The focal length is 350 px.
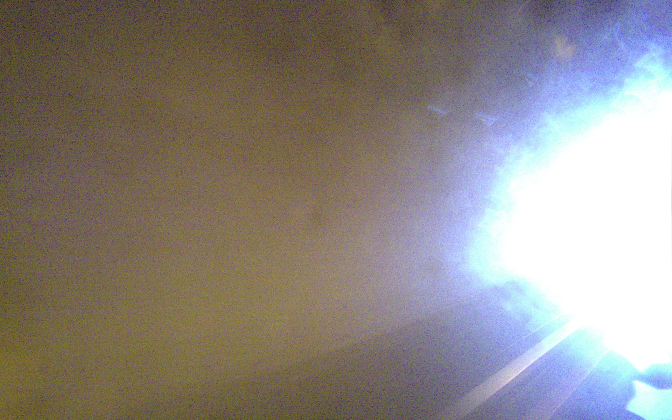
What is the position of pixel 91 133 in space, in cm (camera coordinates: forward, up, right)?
(220, 44, -152)

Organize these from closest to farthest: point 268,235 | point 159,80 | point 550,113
point 159,80, point 268,235, point 550,113

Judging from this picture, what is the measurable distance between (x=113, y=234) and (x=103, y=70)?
101 cm

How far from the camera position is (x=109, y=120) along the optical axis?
88.0 inches

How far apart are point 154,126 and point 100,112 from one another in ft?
1.05

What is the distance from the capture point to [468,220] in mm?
5146

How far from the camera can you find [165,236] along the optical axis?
95.7 inches

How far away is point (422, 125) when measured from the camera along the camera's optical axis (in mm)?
4362

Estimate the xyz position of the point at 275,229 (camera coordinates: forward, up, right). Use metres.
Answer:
(3.02, -0.19, -0.48)

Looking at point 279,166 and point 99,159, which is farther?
point 279,166

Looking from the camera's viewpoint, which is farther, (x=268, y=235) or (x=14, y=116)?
(x=268, y=235)

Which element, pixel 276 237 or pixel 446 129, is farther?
pixel 446 129

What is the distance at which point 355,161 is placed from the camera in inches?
145

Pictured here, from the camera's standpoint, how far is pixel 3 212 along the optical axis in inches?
84.3

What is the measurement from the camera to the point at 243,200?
9.36 ft

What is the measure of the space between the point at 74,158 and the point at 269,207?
1392 mm

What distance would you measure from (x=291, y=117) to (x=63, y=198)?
70.8 inches

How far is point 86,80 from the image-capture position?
2.14 metres

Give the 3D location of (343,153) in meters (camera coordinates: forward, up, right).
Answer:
(3.57, 0.53, 0.12)

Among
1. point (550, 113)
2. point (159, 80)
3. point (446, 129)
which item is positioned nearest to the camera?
point (159, 80)

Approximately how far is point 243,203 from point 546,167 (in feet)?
22.8

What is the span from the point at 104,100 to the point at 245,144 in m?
1.00

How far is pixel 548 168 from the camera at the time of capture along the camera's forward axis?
24.4 ft
